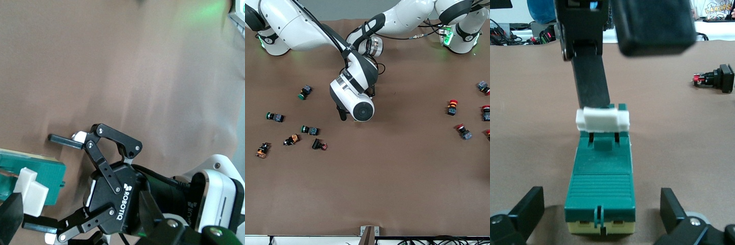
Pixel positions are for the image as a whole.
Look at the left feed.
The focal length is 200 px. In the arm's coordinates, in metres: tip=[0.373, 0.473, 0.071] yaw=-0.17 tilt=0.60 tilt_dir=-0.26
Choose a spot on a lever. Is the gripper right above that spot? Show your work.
Lever: at (32, 192)
Where the gripper would land: (58, 175)
Offset right in the image ~ -0.036 m
Offset up in the image ~ 0.011 m (as if seen from straight overhead; perspective puts the point's pixel below the landing spot)
Image right, in the arm's axes = (cos(yaw), sin(yaw)) = (cos(-0.17), sin(-0.17)) = (0.986, -0.169)
Image up, in the arm's axes = (-sin(yaw), cos(yaw)) = (0.169, 0.986)
Move = offset right * image right + offset up * image up = -0.036 * (0.986, -0.169) + 0.011 * (0.169, 0.986) = (-0.034, 0.017) m
New position = tip + move = (0.373, 0.473) + (-0.034, 0.017) = (0.339, 0.490) m
Length of the move = sqrt((-0.034)**2 + 0.017**2) = 0.038 m
Lined up (within 0.02 m)? 0.038 >= 0.02, so no
